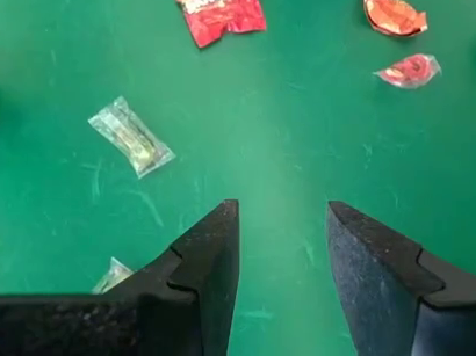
Input: Suppose I flip the picture like a mirror. Where does the red candy wrapper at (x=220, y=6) land relative to the red candy packet at (x=411, y=72): right or left?
Output: Right
Input: Sweeping the red candy packet at (x=411, y=72) farther from the red candy wrapper: fingers go on which side of the red candy packet at (x=411, y=72), left or right, in the camera view?
Output: Left
Input: Reading the photo as a north-up map, which of the red candy wrapper or the red candy packet at (x=411, y=72) would you reach first when walking in from its northern edge?
Output: The red candy wrapper
